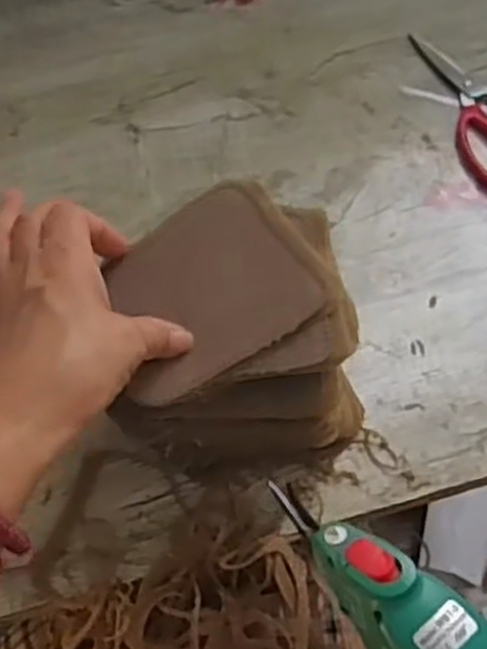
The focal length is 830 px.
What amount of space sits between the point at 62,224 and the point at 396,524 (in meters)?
0.788

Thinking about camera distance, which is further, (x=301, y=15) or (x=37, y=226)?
(x=301, y=15)

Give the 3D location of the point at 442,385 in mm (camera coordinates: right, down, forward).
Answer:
(131, 41, 552)

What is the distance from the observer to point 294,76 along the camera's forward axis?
724mm

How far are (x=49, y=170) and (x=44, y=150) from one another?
2.5 cm

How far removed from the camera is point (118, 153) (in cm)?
66.8

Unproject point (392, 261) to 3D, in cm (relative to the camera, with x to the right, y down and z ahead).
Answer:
(10.8, -4.5, 61.1)

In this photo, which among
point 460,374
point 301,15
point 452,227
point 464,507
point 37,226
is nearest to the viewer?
point 37,226

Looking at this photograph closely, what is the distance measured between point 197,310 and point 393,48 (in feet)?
1.369

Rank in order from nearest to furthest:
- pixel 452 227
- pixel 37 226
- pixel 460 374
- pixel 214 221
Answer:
pixel 37 226 < pixel 214 221 < pixel 460 374 < pixel 452 227

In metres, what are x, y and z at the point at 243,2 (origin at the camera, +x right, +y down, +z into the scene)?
(0.000, -0.292, 0.784)

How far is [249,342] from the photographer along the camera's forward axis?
1.408 ft

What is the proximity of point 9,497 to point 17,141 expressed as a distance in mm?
423

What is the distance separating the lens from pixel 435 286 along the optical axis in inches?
23.49

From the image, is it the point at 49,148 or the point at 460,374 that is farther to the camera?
the point at 49,148

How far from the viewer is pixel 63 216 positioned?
1.350 ft

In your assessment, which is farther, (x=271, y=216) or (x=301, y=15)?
(x=301, y=15)

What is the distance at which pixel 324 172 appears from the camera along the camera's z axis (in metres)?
0.662

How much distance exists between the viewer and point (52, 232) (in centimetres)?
40.1

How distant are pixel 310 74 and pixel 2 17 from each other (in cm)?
28.3

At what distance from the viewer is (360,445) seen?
52.3cm

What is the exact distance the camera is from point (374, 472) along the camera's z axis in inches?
20.08

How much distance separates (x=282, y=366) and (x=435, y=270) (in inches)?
8.74
